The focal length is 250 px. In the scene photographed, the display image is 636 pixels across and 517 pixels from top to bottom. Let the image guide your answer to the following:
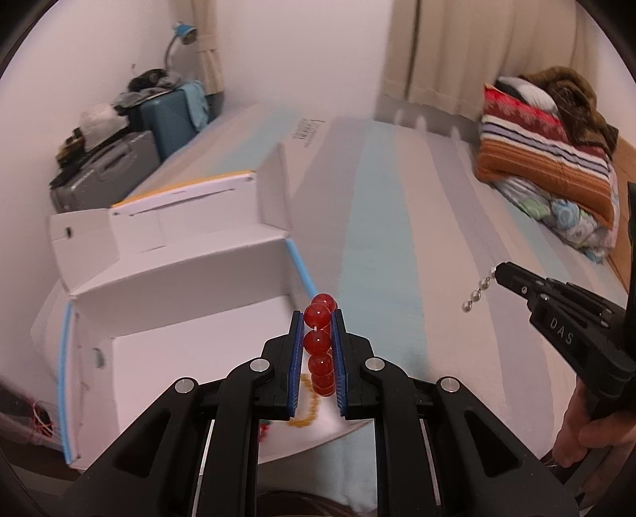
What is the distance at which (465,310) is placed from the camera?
0.370 metres

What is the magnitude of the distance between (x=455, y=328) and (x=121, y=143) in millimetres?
1130

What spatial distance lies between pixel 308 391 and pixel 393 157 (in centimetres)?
81.3

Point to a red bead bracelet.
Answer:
(319, 342)

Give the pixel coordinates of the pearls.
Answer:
(482, 287)

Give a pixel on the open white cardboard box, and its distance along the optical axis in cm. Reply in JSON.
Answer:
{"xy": [179, 286], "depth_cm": 28.5}

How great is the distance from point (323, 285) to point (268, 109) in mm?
1037

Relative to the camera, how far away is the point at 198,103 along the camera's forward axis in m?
0.886

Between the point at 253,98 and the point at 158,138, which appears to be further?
the point at 253,98

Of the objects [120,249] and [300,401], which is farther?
[120,249]

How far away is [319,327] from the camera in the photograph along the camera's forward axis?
0.119m

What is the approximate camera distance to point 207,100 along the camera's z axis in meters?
0.973

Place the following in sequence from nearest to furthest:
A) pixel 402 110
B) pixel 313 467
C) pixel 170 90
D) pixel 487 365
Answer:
1. pixel 313 467
2. pixel 487 365
3. pixel 170 90
4. pixel 402 110

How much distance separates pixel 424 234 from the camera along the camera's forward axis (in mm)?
523

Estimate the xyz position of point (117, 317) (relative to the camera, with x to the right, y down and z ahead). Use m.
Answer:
(-0.295, 0.082, 0.266)

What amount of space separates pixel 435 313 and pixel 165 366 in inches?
16.94

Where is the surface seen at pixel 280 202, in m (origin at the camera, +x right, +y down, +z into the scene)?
(-0.048, -0.079, 0.318)

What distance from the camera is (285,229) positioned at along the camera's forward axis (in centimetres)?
31.1

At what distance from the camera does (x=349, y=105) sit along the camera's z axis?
102.9cm

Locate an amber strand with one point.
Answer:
(313, 412)

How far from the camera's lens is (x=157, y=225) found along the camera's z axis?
426mm
